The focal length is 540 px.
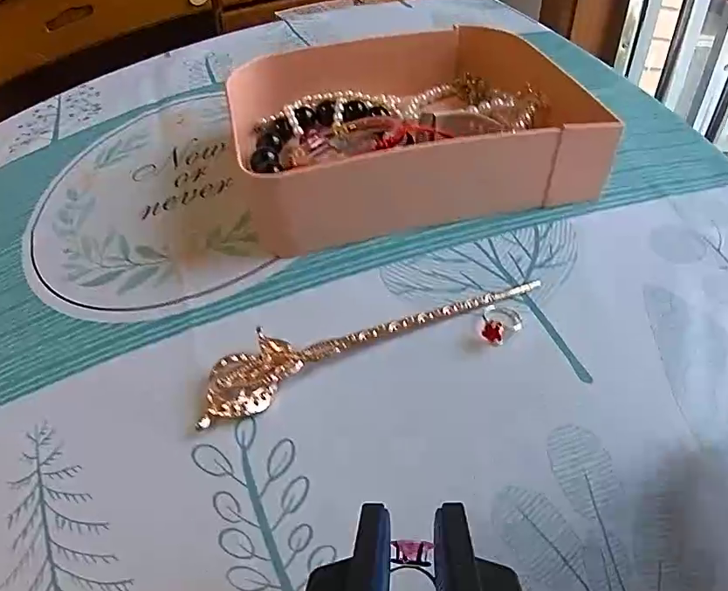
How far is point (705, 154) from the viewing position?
304mm

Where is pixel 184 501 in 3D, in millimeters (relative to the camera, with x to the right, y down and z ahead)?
(-64, 70, 171)

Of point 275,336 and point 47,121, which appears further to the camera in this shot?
point 47,121

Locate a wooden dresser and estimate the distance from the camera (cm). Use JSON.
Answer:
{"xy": [99, 12], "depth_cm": 75.2}

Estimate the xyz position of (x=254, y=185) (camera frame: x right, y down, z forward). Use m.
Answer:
(-0.045, -0.046, 0.215)

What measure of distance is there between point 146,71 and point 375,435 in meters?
0.39

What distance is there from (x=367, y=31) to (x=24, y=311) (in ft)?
1.13

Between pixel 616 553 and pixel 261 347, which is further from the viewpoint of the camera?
pixel 261 347

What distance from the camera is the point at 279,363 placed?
0.659ft

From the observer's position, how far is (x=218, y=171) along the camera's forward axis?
0.29m

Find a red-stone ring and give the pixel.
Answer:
(496,326)

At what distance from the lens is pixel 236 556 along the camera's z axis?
158 millimetres

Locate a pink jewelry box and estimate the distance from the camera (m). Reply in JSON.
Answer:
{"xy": [406, 197], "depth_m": 0.236}

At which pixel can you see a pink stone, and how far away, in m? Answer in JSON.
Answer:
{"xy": [409, 551], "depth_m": 0.157}

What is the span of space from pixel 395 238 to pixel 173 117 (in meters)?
0.20

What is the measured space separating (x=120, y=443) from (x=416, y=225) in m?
0.16

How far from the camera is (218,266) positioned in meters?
0.24

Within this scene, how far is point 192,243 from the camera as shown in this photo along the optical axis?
0.843 feet

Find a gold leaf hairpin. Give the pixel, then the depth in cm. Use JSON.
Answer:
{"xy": [337, 353], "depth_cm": 20.8}

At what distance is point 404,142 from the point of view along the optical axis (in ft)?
0.85

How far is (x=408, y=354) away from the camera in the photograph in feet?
0.68

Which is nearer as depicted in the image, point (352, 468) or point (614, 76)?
point (352, 468)
